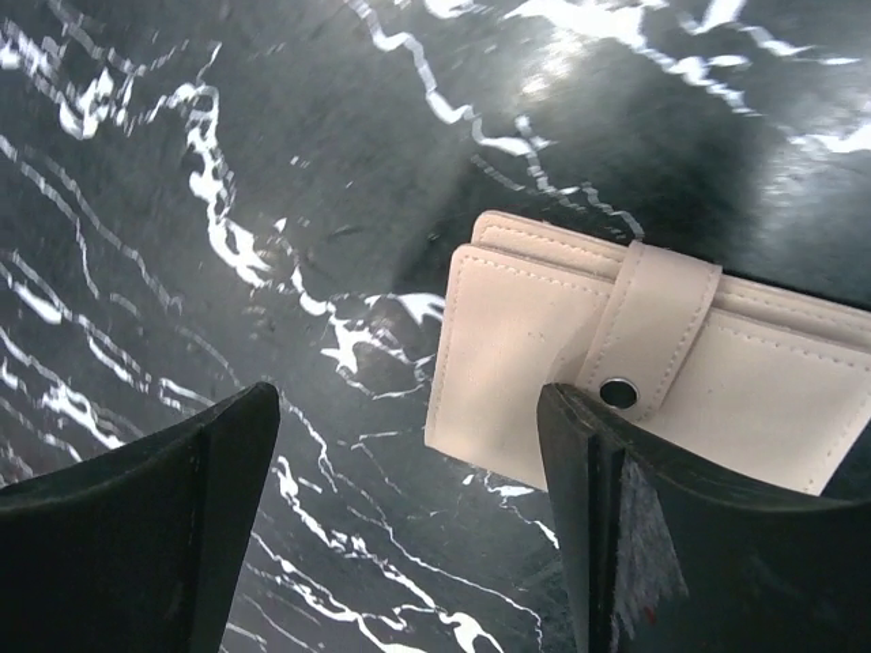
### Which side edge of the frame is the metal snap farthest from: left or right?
left

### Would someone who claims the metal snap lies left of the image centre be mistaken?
yes

